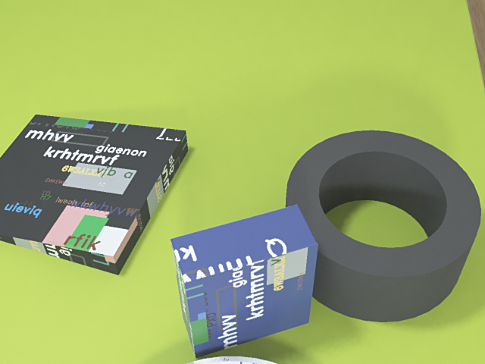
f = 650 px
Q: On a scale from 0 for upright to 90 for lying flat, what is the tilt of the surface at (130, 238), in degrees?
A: 0
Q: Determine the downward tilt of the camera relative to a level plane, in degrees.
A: 48
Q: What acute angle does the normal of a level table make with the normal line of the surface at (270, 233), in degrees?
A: 0
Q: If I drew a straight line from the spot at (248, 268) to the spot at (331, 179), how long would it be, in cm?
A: 12
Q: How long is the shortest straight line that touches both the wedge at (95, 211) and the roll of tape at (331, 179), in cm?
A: 9
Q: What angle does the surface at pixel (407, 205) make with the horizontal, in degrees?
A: 90
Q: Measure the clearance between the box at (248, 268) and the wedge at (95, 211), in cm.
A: 5
